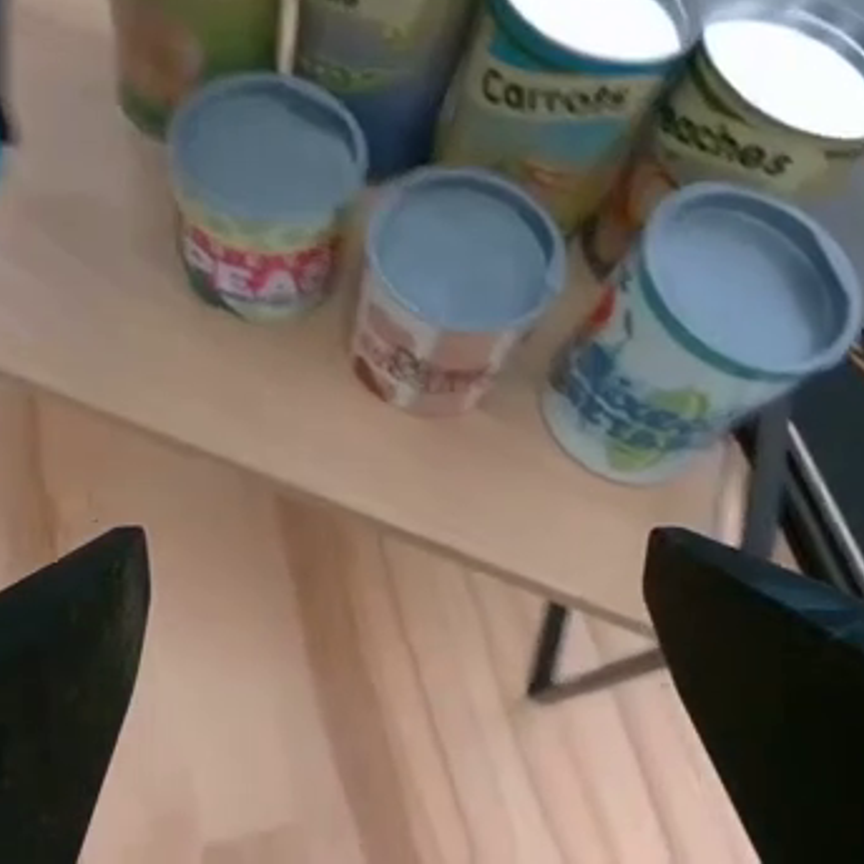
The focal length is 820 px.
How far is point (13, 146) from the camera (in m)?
0.320
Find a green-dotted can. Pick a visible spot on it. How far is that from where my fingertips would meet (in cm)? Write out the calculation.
Where the fingertips would meet: pixel (412, 555), depth ≈ 10.9 cm
Green-dotted can: pixel (192, 6), depth ≈ 27.7 cm
Ahead = object depth − fingertip depth = 27.7 − 10.9 = 16.8 cm
Right of the fingertips ≈ -5.9 cm
Down from the fingertips ≈ -15.9 cm
Distance = √(ahead² + right² + down²) = √(16.8² + (-5.9)² + (-15.9)²) = 23.9 cm
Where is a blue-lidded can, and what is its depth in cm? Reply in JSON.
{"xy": [385, 8], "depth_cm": 26.2}
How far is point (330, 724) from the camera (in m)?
0.377
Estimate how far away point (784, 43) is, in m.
0.260
